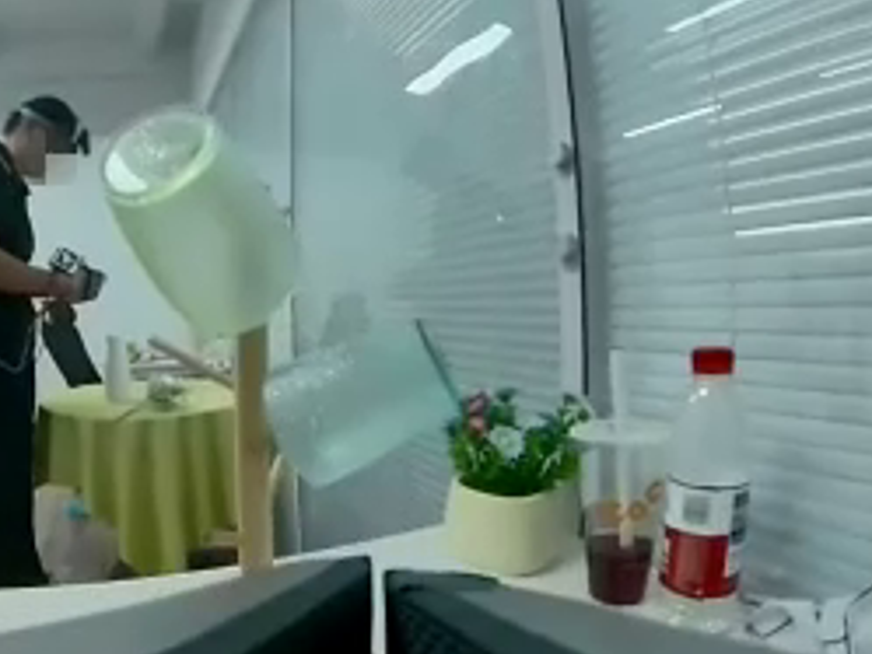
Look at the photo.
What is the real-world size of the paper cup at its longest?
I don't see the paper cup anywhere in the frame.

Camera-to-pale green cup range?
About 21.1 cm.

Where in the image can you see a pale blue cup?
<365, 407>

